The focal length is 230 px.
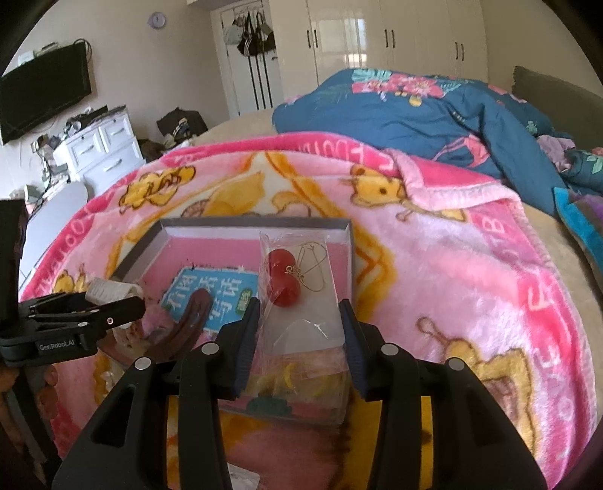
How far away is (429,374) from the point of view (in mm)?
64

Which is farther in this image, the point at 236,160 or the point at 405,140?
the point at 236,160

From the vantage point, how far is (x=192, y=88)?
203.2 cm

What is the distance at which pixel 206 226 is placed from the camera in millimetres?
326

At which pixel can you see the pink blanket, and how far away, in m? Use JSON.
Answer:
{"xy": [471, 282], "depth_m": 0.214}

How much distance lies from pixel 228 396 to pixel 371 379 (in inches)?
1.84

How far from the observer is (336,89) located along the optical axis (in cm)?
47.8

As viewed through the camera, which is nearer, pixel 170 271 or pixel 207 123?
pixel 170 271

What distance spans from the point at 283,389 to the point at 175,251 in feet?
0.875

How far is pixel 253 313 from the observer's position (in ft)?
0.336

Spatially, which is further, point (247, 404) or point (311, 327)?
point (247, 404)

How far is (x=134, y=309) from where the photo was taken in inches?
5.65

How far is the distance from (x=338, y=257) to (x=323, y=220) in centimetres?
5.0

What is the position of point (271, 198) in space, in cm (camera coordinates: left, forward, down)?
(4.9, 40.1, -8.8)

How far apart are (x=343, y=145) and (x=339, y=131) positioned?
0.048 meters

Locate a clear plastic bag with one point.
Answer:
(301, 286)

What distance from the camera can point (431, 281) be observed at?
0.228m

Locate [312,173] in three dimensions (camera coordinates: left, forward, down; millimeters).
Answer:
(-25, 434, -144)

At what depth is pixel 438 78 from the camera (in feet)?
1.150
